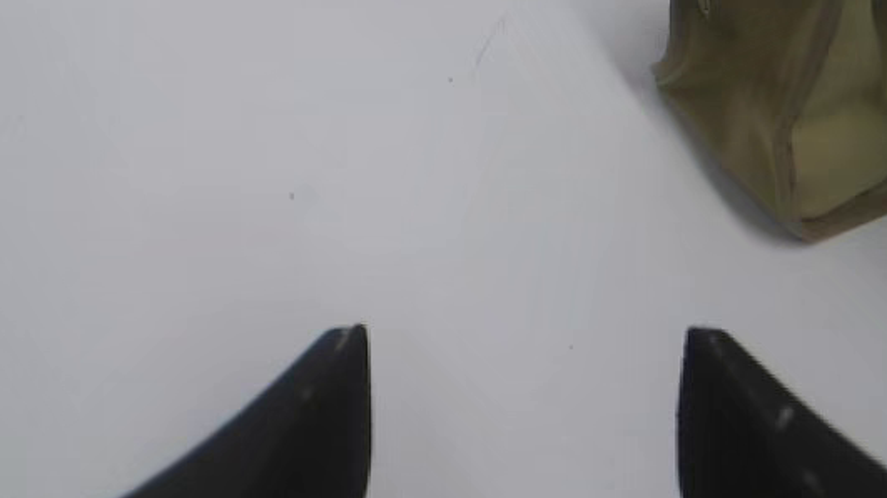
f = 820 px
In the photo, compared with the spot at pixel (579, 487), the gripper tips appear higher.
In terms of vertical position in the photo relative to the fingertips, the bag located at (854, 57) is further up.
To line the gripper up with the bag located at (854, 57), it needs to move 149 millimetres to the right.
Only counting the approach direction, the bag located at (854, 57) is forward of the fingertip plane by 258 millimetres.
